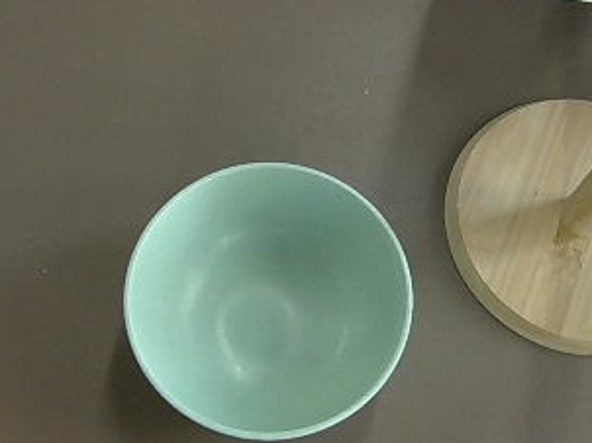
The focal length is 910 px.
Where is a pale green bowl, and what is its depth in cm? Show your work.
Position in the image: (267, 296)
Edge pixels: (124, 300), (412, 300)
Size in pixels = 412 - 124 = 288 px
Real size: about 13.4 cm
Depth = focal length * real size / size in pixels = 910 * 13.4 / 288 = 42.3 cm
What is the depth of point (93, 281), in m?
0.478
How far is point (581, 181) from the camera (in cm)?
51.1
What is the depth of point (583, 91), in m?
0.548
